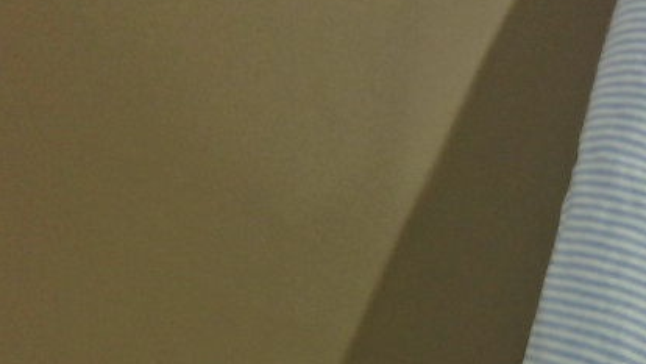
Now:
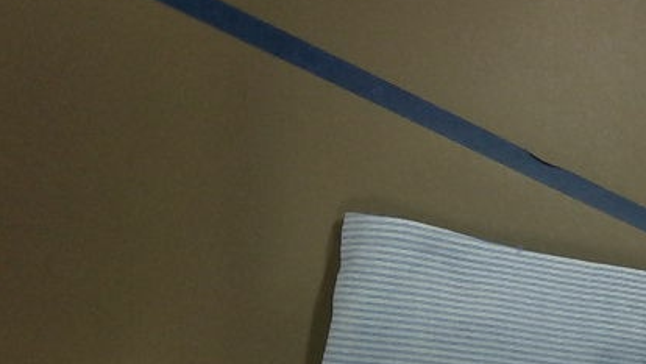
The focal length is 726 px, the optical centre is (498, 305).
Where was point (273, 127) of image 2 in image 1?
out of view
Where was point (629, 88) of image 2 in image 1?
out of view
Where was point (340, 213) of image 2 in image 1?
out of view
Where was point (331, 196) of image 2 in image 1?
out of view
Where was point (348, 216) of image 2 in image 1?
out of view
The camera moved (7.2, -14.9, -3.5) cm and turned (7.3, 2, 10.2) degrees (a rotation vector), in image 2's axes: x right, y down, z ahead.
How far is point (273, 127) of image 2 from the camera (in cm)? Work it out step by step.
Match in image 1: out of view, so can't triangulate
Depth by eye: about 25.0 cm
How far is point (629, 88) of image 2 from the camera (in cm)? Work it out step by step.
Match in image 1: out of view, so can't triangulate
Depth by eye: about 30.8 cm
